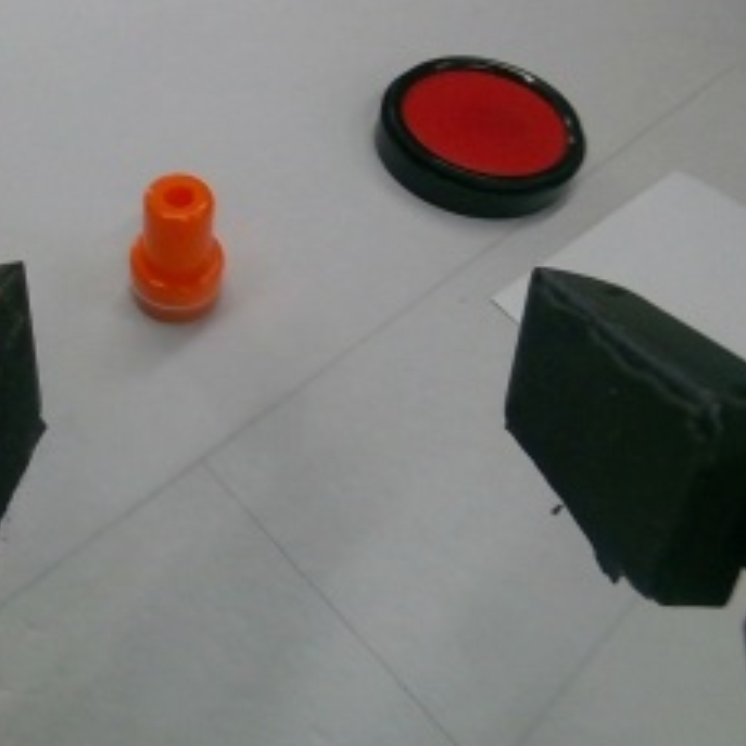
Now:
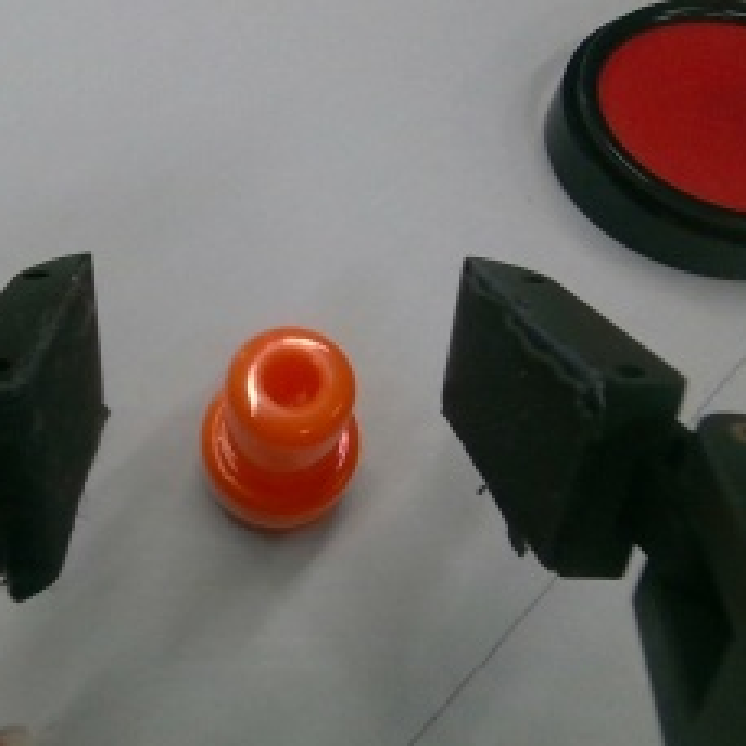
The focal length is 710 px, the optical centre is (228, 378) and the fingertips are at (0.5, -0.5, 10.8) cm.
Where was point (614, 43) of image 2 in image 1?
[405, 83]
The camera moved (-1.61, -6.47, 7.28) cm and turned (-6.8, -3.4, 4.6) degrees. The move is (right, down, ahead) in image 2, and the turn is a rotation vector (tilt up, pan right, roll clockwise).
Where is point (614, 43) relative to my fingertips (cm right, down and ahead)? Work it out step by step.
Match in image 1: (405, 83)
Lens distortion: small
Without the rotation = (405, 83) rotated by (6.8, 3.4, -4.6) degrees = (433, -44)
Disparity in x = 433 - 614 = -181 px
Pixels from centre = 433 - 228 = 205 px
Depth = (focal length * move right - pixels from centre * move ahead) / disparity = (710 * (-1.61) - 205 * 7.28) / (-181) = (-1143.1 - 1492.4) / (-181) = -2635.5 / (-181) = 14.6 cm
Right of the camera = (x - centre x) * depth / focal length = (614 - 228) * 14.6 / 710 = 7.9 cm
Down from the camera = (y - centre y) * depth / focal length = (43 - 378) * 14.6 / 710 = -6.9 cm
From the fingertips = (right, down, depth) - fingertips = (7.9, -6.9, 14.6) - (0.5, -0.5, 10.8) = (7.4, -6.4, 3.8) cm
Between the fingers? no
